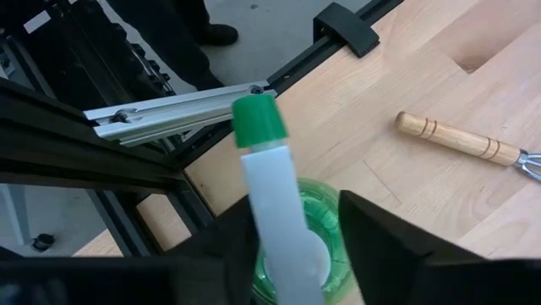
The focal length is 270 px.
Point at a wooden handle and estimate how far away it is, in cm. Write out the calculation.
Pixel: (478, 145)
Opposite edges: (397, 118), (517, 158)
Size in pixels = √((517 − 397)² + (158 − 118)²) = 126 px
Real size ≈ 9.5 cm
Distance = focal length × real size / size in pixels = 270 × 9.5 / 126 = 20.4 cm
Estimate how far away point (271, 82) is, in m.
0.261
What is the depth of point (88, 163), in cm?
13.1
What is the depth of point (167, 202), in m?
0.249
